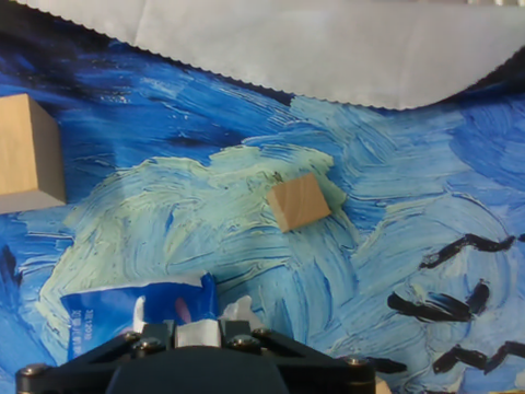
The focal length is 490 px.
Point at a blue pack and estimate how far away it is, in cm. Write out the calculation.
Pixel: (175, 299)
Endpoints: (71, 326), (216, 293)
Span in pixels = √((216 − 71)² + (326 − 293)²) = 149 px
Real span ≈ 8.7 cm
Distance from the camera = focal length × real span ÷ span in pixels = 490 × 8.7 ÷ 149 = 28.6 cm
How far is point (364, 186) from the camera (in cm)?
34.6
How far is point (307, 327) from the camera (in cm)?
32.7
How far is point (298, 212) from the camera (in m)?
0.314
